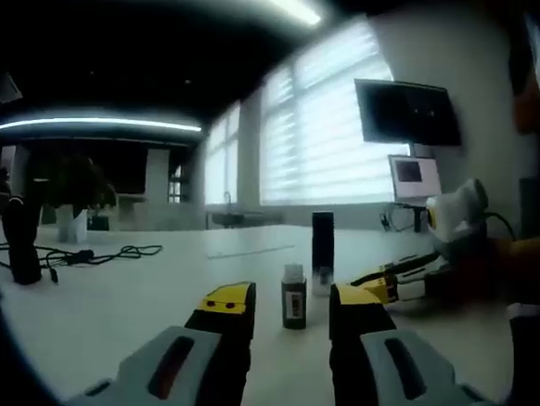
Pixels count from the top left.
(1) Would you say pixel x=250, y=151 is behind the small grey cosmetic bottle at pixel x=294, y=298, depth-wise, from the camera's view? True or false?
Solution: True
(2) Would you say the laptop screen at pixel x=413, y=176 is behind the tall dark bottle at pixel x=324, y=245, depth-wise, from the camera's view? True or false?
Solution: True
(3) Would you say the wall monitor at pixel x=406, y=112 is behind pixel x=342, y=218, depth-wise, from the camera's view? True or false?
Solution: False
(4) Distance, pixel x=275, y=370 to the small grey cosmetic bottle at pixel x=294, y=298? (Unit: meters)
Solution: 0.077 m
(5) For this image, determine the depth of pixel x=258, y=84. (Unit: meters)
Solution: 2.502 m
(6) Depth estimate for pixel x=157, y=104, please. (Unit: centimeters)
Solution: 274.6 cm
